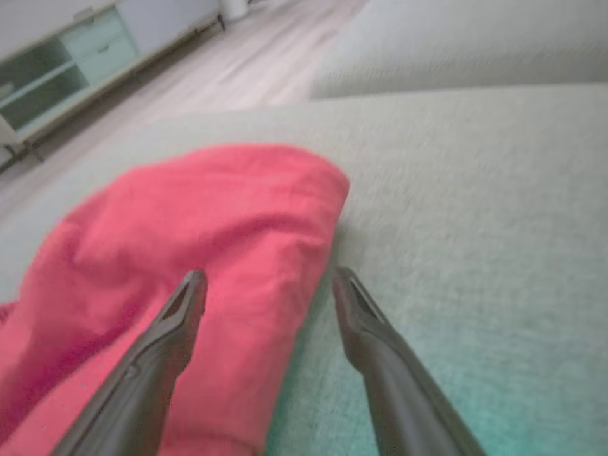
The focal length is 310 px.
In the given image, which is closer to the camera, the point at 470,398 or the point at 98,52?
the point at 470,398

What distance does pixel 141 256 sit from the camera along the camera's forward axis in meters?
0.117

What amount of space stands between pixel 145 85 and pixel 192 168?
2.468 metres

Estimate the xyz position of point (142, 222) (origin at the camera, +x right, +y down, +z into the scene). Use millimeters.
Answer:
(-66, -2, 121)

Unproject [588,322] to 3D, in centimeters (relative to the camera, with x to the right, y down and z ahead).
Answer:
(9.2, 3.1, 10.6)

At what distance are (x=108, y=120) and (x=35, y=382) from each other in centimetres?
212.8

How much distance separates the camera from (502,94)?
23.7 centimetres

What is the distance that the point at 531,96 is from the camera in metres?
0.225

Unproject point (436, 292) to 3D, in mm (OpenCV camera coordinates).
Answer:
(51, 25, 126)

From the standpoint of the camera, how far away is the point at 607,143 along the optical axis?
169 mm

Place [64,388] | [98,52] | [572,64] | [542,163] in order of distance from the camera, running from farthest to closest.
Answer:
1. [98,52]
2. [572,64]
3. [542,163]
4. [64,388]

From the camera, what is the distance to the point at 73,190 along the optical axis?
1.021 feet

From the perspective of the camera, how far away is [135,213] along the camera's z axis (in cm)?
12.3

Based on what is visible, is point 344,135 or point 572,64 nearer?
point 344,135

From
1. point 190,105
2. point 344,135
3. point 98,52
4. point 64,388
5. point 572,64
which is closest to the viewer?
point 64,388

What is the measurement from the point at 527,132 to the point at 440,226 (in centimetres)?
9.1

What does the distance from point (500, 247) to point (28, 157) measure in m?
2.384

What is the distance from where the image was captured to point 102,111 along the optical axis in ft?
6.392

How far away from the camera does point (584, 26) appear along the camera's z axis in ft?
1.161

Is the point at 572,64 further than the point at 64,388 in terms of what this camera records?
Yes

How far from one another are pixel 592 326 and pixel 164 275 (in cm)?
14.8

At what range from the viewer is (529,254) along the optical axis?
0.423 feet

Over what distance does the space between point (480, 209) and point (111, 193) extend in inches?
6.56
